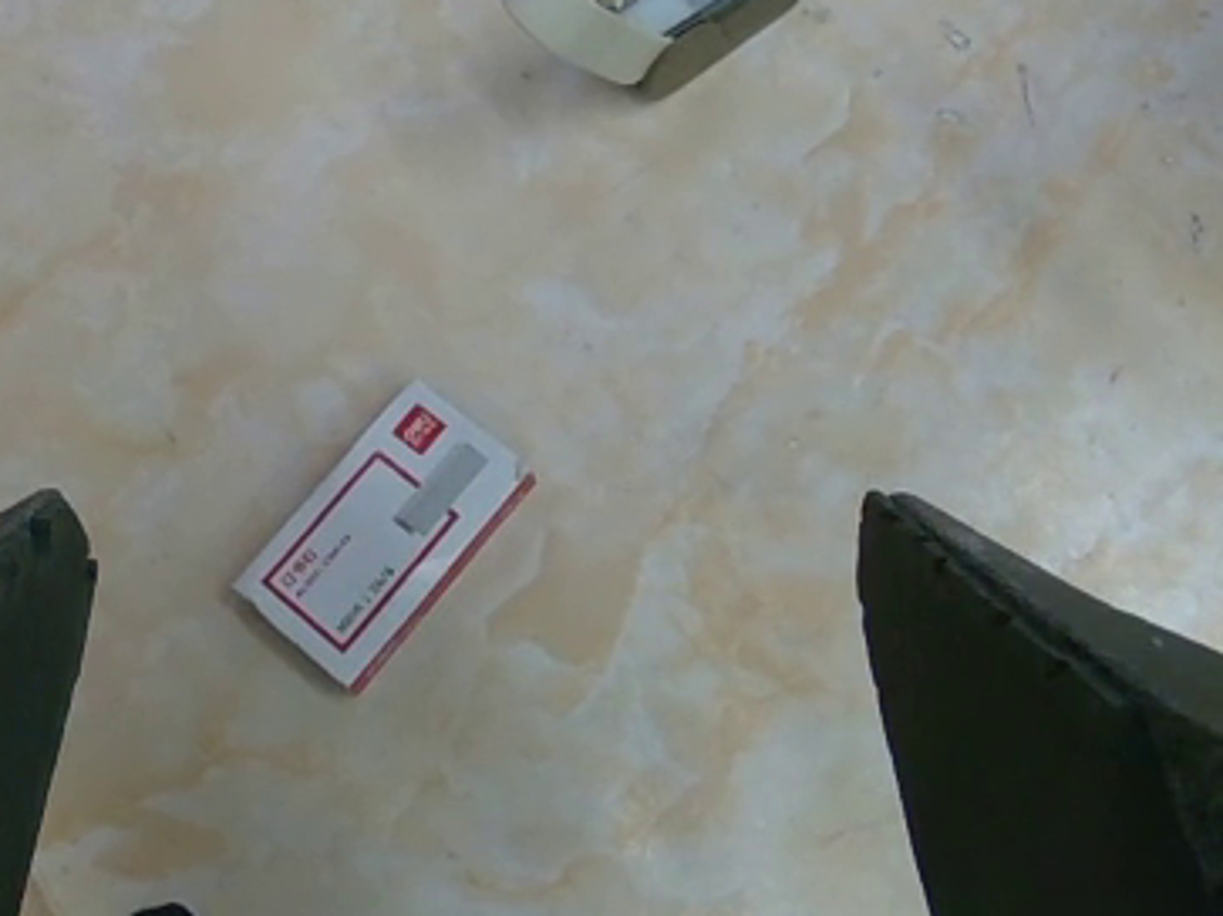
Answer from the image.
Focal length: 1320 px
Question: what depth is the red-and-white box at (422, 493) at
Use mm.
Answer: 318 millimetres

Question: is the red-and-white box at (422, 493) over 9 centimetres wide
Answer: no

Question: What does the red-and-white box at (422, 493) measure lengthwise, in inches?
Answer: 2.6 inches

